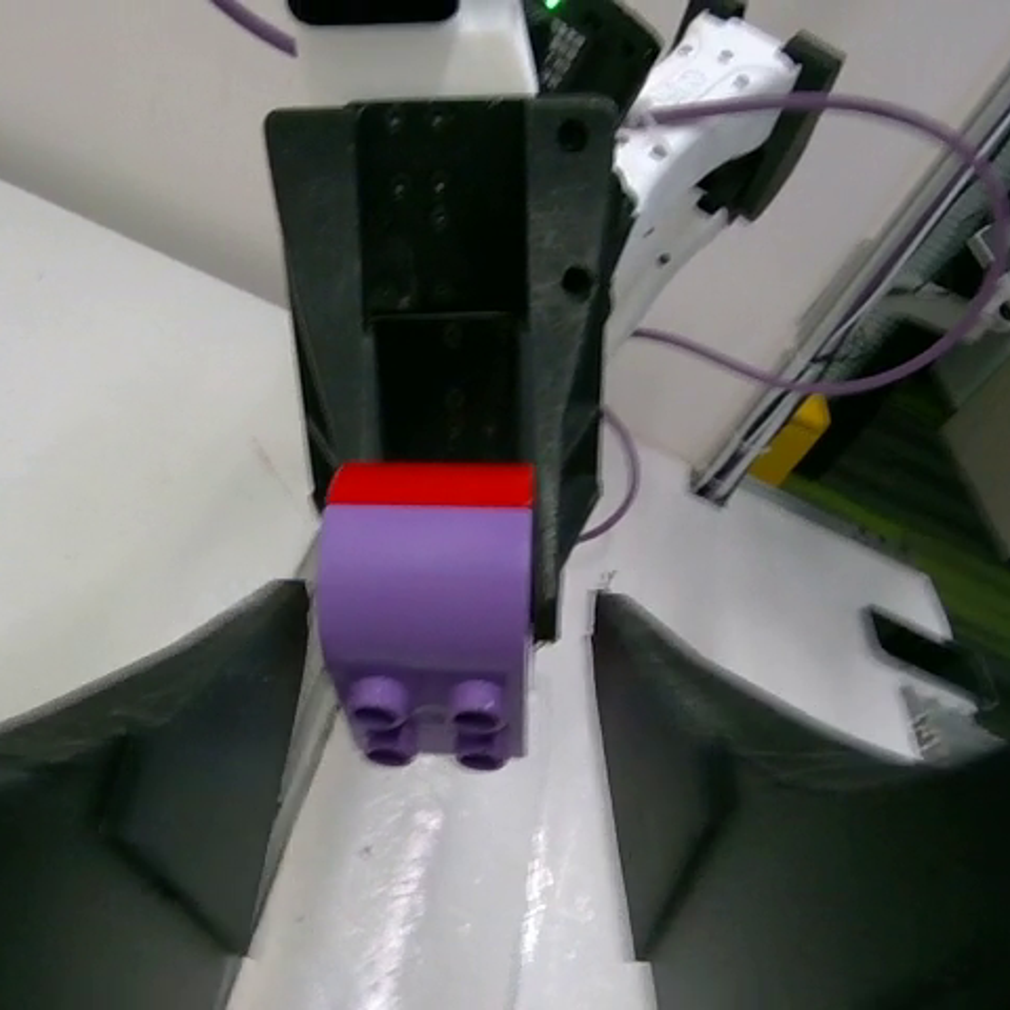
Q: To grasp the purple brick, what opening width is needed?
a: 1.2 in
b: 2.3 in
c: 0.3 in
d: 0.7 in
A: a
